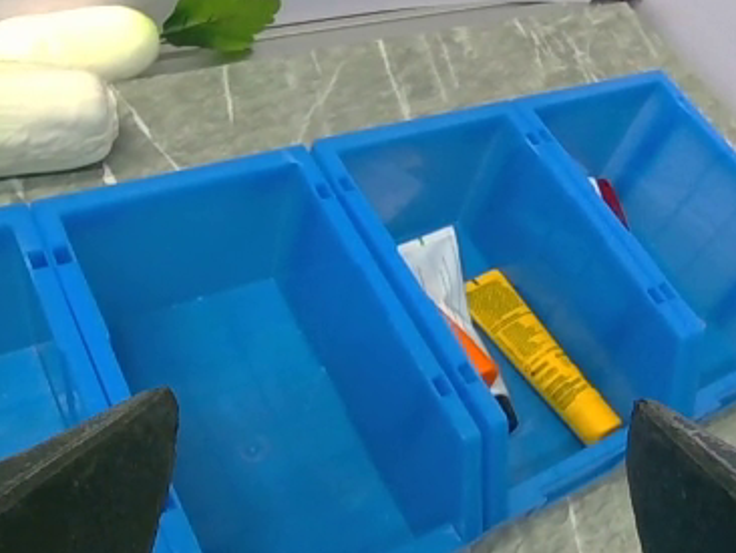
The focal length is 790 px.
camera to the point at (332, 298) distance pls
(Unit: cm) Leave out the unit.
46.8

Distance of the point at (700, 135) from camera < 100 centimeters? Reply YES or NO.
YES

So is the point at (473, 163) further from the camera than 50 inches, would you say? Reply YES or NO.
NO

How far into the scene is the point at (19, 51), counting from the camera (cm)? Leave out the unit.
58.2

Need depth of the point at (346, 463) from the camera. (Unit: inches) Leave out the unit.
18.6

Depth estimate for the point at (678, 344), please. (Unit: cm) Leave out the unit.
44.7

